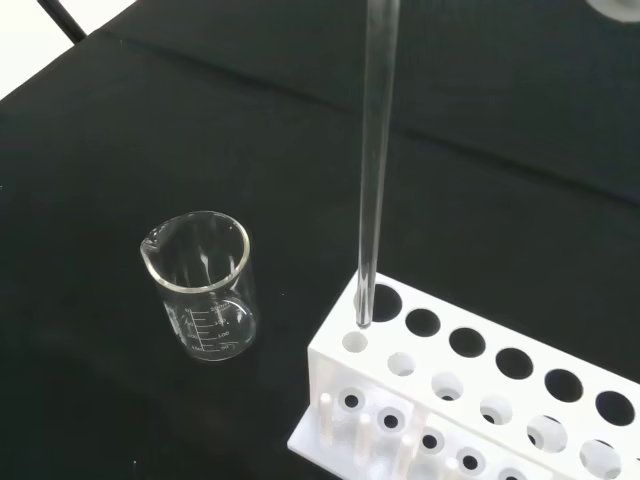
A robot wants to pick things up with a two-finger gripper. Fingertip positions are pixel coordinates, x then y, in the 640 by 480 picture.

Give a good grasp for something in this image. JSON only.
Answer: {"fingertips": [[138, 292], [266, 258]]}

